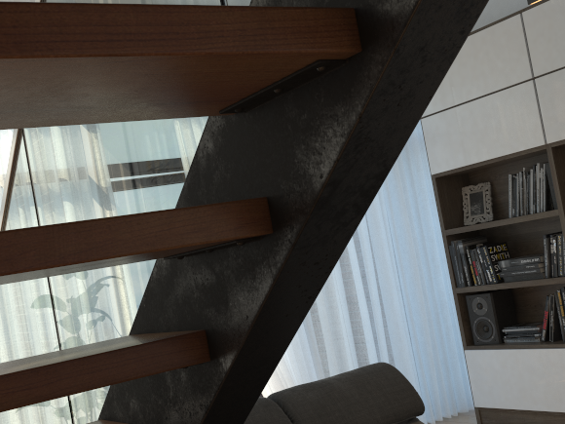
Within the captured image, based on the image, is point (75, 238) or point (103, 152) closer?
point (75, 238)

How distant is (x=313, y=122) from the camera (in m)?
1.06

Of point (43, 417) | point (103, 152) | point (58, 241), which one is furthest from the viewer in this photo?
point (43, 417)

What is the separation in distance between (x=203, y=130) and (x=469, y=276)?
4.48 metres

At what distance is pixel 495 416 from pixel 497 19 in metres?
2.58

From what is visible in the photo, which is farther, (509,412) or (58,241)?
(509,412)

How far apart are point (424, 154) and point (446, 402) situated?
1761 millimetres

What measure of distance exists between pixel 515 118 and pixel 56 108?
4.46 m

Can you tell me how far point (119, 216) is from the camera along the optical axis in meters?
1.05

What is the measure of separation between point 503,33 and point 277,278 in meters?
4.31

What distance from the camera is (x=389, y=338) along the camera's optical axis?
5.91 metres

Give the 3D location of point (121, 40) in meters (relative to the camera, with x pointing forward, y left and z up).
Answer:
(0.81, 0.15, 0.16)

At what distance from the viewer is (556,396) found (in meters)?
5.09

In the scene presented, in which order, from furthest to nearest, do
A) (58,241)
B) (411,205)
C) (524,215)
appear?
1. (411,205)
2. (524,215)
3. (58,241)

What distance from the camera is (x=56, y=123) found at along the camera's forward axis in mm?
1062

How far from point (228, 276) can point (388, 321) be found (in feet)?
15.5

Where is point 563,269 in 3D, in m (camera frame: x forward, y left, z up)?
(4.99, -1.64, -0.34)

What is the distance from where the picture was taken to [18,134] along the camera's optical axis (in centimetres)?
220

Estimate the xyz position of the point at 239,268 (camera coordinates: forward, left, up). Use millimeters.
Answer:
(1257, 63, -82)

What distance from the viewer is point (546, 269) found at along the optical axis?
5100 millimetres

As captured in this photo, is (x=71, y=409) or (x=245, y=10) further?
(x=71, y=409)

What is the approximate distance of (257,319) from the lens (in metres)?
1.24

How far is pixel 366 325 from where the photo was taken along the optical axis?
18.7 ft
